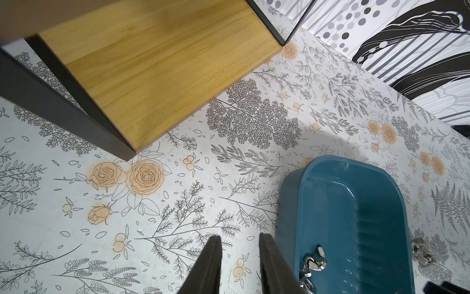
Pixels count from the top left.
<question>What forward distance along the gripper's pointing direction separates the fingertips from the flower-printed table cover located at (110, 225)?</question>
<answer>I'd say 6.0 cm.</answer>
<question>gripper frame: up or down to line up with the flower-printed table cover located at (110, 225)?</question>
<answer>Shift down.</answer>
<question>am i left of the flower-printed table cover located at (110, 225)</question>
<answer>nope</answer>
